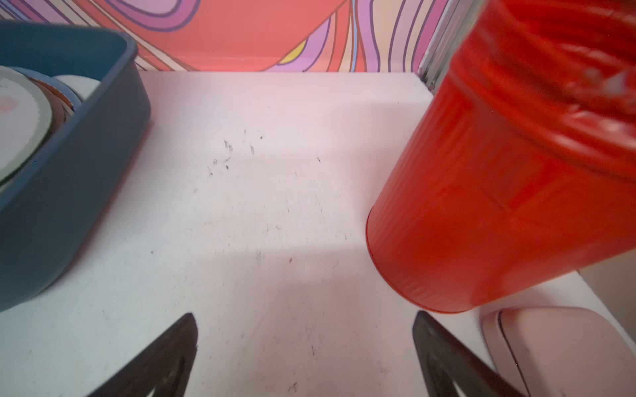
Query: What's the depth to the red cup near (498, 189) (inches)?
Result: Roughly 3.4 in from the viewpoint.
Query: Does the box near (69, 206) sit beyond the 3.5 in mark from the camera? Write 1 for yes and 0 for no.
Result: 1
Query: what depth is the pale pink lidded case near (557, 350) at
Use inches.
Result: Estimated at 5.3 in.
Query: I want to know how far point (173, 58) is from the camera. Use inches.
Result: Close to 13.5 in.
